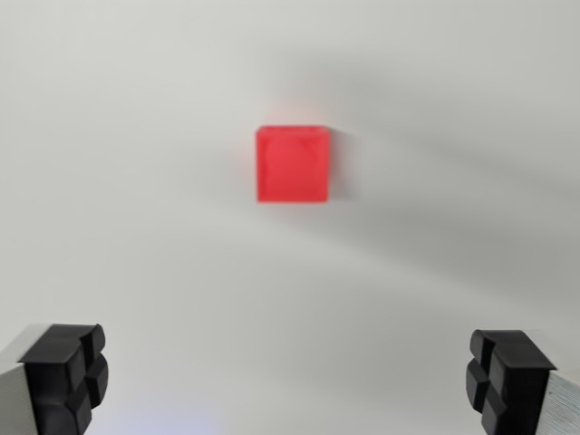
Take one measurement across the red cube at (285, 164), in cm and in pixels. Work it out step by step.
Actual span ≈ 5.2 cm
Edge pixels: (256, 164), (327, 164)
Span in the image = 327 - 256 = 71 px
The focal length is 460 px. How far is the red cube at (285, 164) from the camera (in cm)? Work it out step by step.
Distance = focal length · actual span / span in the image = 460 · 5.2 / 71 = 33.7 cm
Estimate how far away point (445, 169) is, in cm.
39.5
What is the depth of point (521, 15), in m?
0.36
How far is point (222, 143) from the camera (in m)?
0.39
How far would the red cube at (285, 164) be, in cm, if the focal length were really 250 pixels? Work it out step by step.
Distance = focal length · actual span / span in the image = 250 · 5.2 / 71 = 18.3 cm
